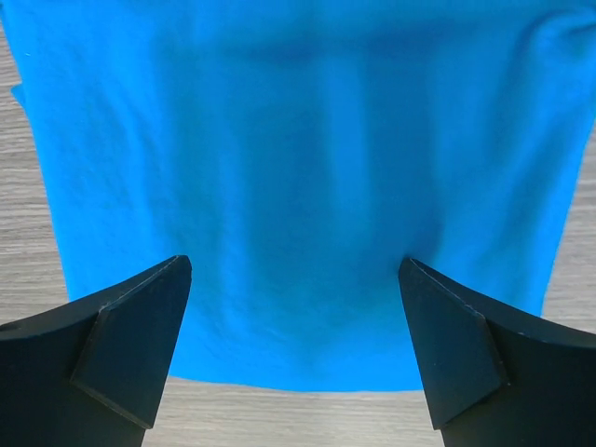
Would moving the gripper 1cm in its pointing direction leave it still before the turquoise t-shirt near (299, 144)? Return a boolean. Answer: true
